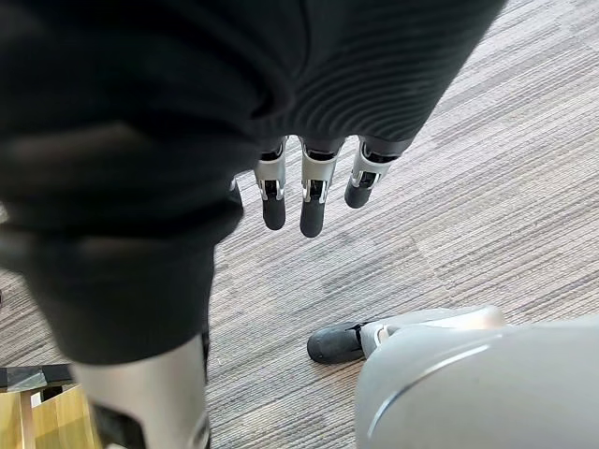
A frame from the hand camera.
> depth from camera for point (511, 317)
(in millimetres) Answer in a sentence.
Relative to the camera, point (511, 317) sits at a depth of 467 millimeters.
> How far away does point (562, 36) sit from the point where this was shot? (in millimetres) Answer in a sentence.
Point (562, 36) is at a depth of 585 millimeters.
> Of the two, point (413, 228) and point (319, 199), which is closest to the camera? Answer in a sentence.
Measured from the camera, the closer of point (413, 228) and point (319, 199) is point (319, 199).
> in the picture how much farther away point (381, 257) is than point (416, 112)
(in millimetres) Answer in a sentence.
Along the optical axis, point (381, 257) is offset behind point (416, 112) by 476 millimeters.
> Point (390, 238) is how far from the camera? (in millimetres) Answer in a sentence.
Point (390, 238) sits 557 millimeters from the camera.
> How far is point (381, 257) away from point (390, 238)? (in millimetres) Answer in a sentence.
The direct distance between point (381, 257) and point (390, 238) works out to 42 millimeters.
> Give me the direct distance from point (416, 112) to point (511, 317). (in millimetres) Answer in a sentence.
Measured in 3D, the distance from point (416, 112) to point (511, 317) is 539 millimeters.
